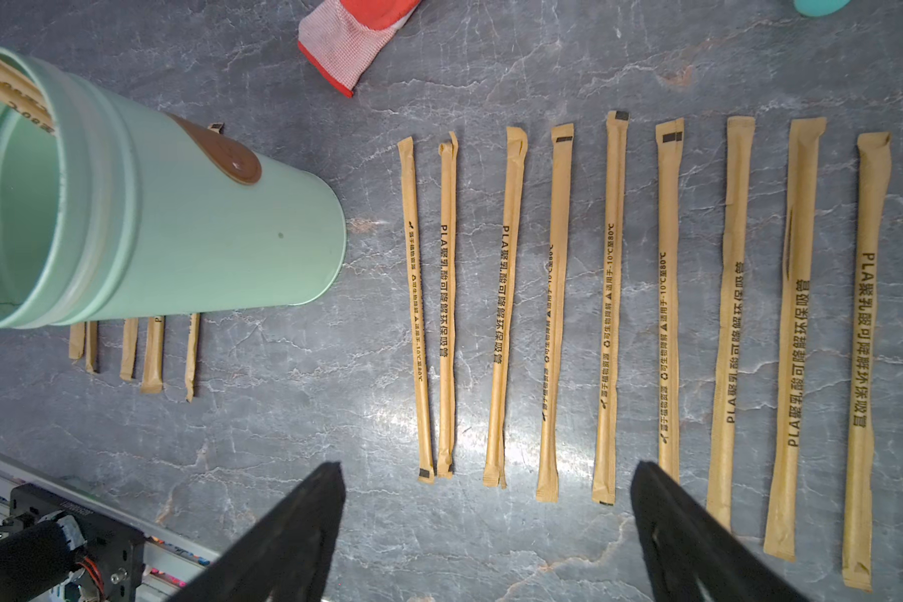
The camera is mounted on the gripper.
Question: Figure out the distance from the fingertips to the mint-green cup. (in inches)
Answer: My estimate: 6.7 in.

